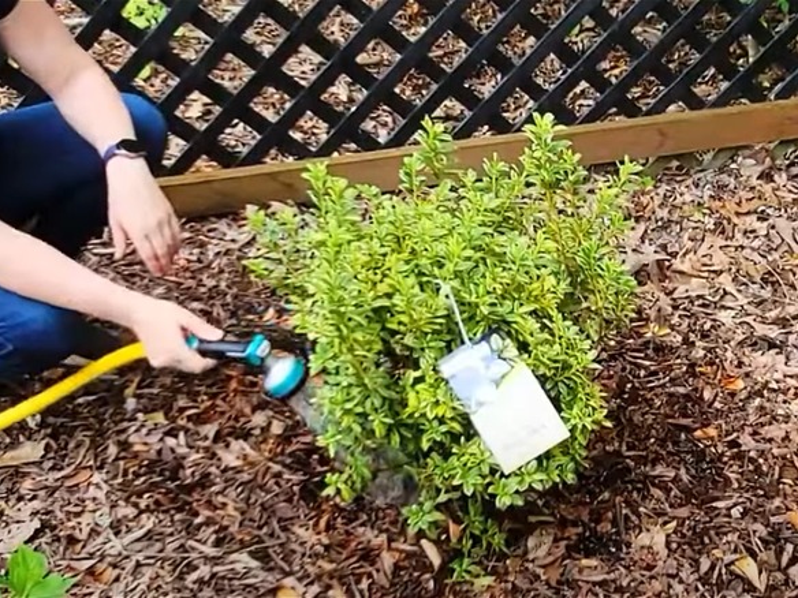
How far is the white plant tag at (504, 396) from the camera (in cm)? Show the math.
Opposite edges: (466, 342), (537, 457)
Actual span ≈ 17.2 cm
Span in pixels = √((537 − 466)² + (457 − 342)²) = 135 px
Focal length ≈ 1350 px
Depth = focal length × actual span ÷ span in pixels = 1350 × 17.2 ÷ 135 = 172.0 cm
